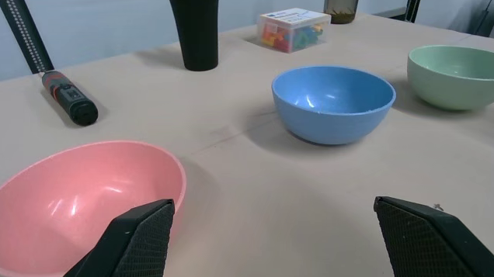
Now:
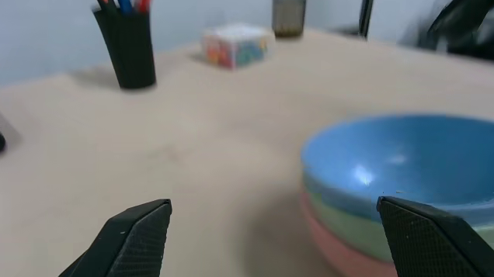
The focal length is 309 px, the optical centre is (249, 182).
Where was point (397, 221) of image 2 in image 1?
on the gripper
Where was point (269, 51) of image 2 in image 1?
[323, 34]
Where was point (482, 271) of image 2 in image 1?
on the gripper
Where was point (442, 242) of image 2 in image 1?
on the gripper
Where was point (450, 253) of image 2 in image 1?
on the gripper
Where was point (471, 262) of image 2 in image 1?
on the gripper
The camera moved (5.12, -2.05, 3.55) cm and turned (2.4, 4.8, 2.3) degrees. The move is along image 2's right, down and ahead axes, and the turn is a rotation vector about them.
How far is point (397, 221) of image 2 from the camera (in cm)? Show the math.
Same point in image 1: it moves with the camera, so can't triangulate
Estimated depth ≈ 9.3 cm
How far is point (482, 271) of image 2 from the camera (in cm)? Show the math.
Same point in image 1: it moves with the camera, so can't triangulate
Estimated depth ≈ 6.0 cm
